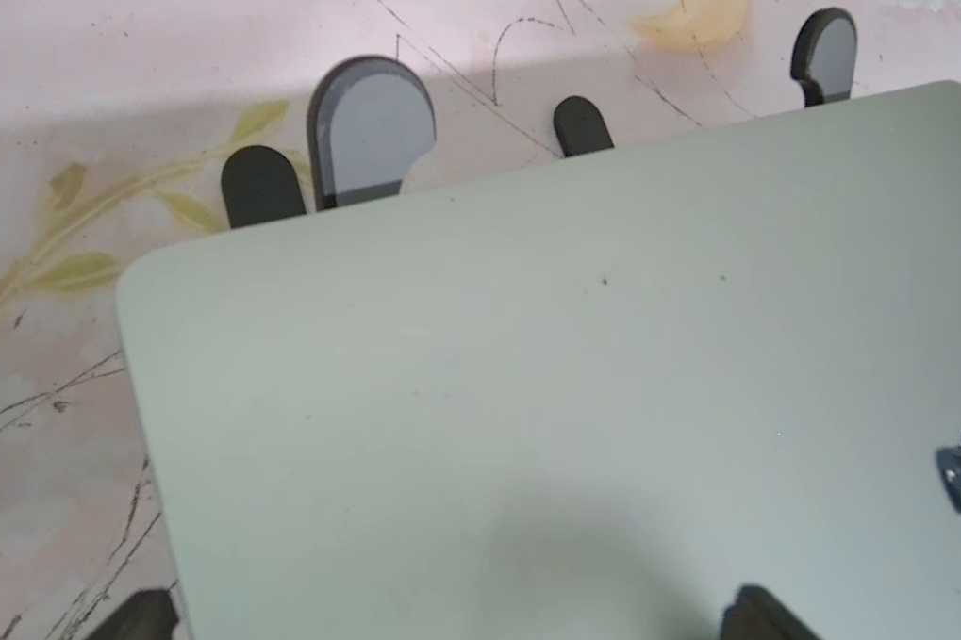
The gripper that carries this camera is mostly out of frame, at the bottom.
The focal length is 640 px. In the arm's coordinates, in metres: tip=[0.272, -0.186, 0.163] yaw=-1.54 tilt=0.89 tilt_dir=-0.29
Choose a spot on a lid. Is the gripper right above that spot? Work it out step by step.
Lid: at (534, 400)
Going straight down, the gripper lands at: (449, 623)
Error right in the picture ≈ 0.020 m
Error up in the picture ≈ 0.032 m
Picture right, in the arm's axes = (cos(yaw), sin(yaw)) = (cos(-1.54), sin(-1.54)) = (0.031, -1.000)
Picture up, in the arm's axes = (-sin(yaw), cos(yaw)) = (1.000, 0.031)
Move = error right × picture right + error up × picture up = 0.020 × (0.031, -1.000) + 0.032 × (1.000, 0.031) = (0.033, -0.019) m
Goal = tip + move = (0.272, -0.186) + (0.033, -0.019) = (0.305, -0.205) m
Distance to move = √(0.033² + (-0.019)²) = 0.038 m
Lined up (within 0.02 m)? 0.038 ≥ 0.02, so no
